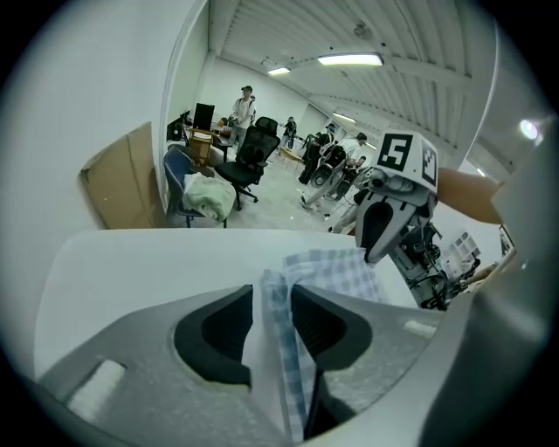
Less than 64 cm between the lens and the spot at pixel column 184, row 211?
Nope
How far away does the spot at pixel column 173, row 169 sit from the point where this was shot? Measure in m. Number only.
0.715
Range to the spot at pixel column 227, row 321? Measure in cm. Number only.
7.1
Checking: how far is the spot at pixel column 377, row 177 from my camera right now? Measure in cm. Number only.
16.3
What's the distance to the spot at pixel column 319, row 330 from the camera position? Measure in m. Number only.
0.074
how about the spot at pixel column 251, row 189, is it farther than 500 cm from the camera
Nope
